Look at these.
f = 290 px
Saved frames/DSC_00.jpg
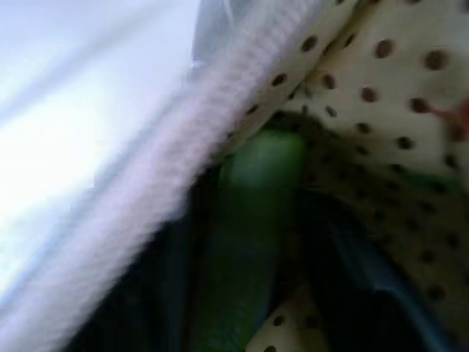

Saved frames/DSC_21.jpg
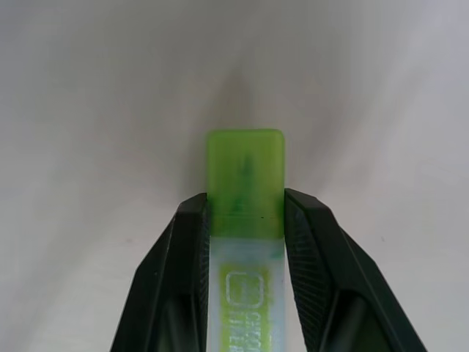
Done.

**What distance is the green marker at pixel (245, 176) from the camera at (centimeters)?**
8.9cm

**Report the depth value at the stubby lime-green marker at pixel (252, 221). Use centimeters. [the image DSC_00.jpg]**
8.0cm

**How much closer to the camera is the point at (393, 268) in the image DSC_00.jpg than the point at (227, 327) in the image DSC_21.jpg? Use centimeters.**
3.5cm

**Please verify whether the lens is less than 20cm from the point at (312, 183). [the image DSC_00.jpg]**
Yes

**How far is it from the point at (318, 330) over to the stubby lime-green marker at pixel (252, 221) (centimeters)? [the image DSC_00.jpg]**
3.4cm

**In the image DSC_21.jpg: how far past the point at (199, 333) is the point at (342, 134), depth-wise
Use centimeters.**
4.1cm

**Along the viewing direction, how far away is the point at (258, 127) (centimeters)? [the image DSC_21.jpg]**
10.5cm

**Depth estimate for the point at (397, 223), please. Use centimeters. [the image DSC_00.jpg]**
7.7cm

